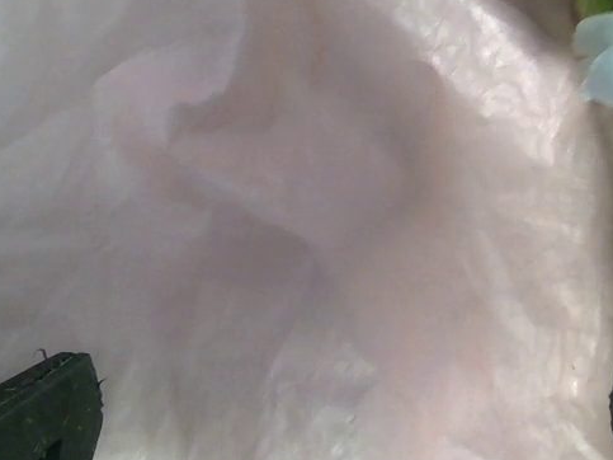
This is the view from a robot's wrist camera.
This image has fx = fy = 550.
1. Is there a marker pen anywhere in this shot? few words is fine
No, no marker pen in view.
2. How far do I need to slide sideways to line up with the point at (x=314, y=200)? Roughly is fine.
0.01 m to the left
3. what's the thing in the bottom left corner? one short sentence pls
It's a dark, worn gripper finger with a few loose fibres on it.
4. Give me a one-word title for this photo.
Wrinkles
